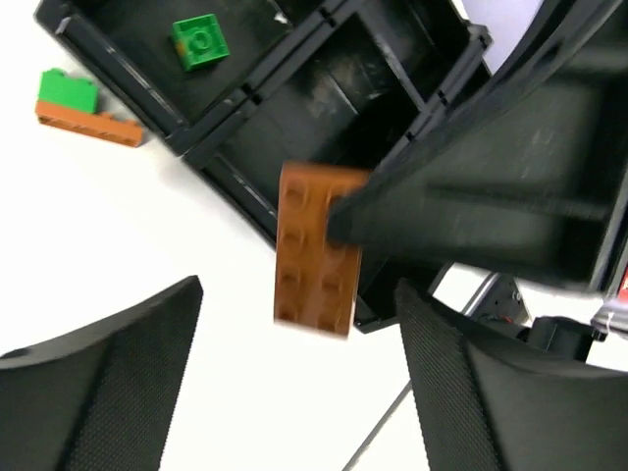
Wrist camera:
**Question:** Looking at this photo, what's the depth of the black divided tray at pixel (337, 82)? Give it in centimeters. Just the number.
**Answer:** 38.0

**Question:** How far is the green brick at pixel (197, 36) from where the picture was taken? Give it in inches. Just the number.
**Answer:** 11.6

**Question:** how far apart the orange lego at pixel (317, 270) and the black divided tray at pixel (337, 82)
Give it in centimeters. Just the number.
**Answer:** 29.9

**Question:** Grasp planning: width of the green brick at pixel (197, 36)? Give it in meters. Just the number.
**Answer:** 0.036

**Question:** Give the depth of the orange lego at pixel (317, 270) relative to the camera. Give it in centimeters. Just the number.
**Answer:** 13.1

